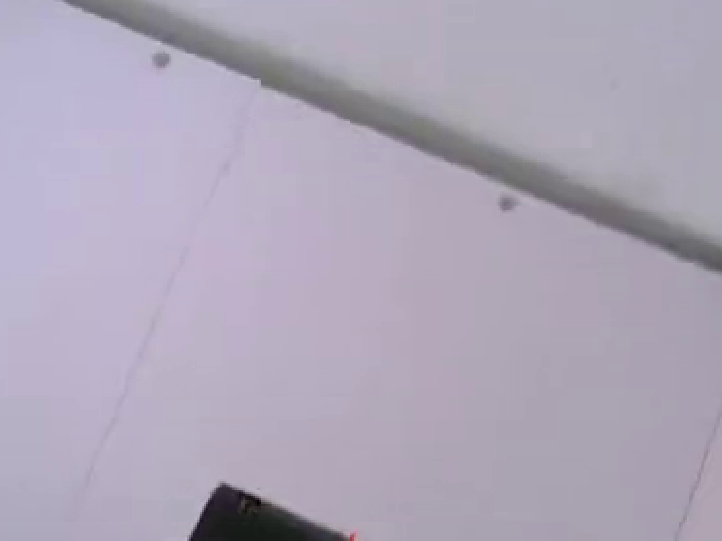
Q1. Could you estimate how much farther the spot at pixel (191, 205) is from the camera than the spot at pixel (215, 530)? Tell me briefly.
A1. Just about 59.3 cm.

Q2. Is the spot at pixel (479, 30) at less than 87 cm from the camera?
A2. yes

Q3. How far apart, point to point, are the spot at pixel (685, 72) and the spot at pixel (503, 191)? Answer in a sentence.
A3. I'd say 27.9 cm.

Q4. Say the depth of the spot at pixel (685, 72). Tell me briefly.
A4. Around 59.1 cm.

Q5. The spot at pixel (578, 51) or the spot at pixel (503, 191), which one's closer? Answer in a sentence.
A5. The nearer one is the spot at pixel (578, 51).

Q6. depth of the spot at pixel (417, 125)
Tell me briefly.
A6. Looks like 87.3 cm.

